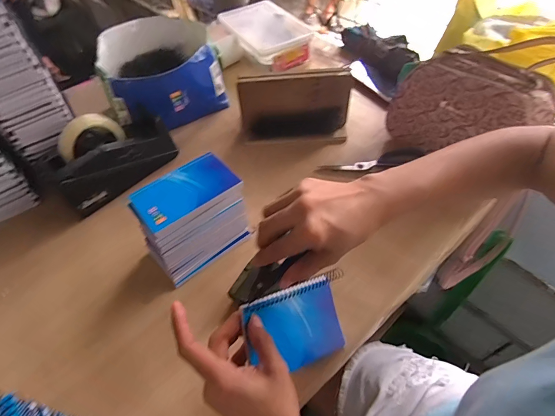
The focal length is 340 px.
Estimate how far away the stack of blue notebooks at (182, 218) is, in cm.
49.2
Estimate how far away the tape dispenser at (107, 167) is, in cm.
58.2
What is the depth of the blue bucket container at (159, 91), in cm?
70.6
